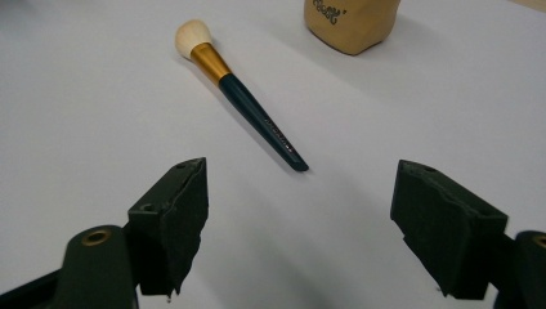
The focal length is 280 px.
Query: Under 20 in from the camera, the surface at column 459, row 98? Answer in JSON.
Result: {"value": true}
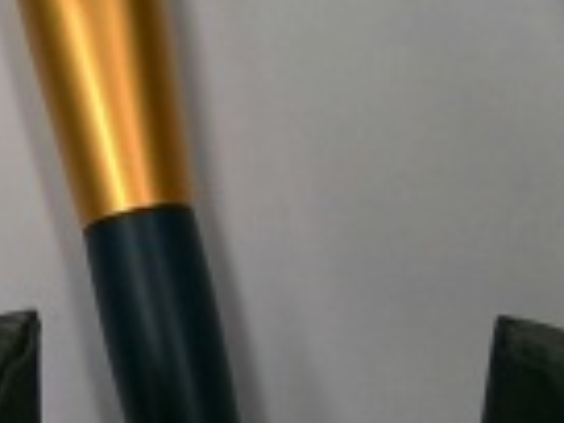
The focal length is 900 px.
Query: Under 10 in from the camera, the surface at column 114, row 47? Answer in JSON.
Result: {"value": true}
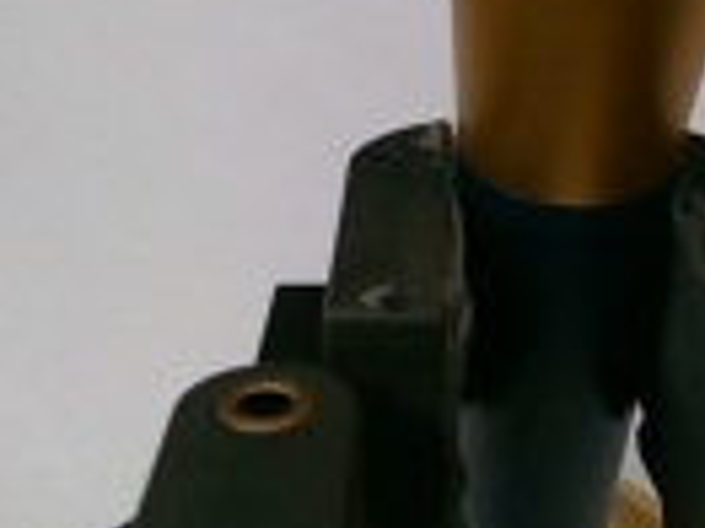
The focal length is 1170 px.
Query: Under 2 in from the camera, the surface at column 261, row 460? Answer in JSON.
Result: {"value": false}
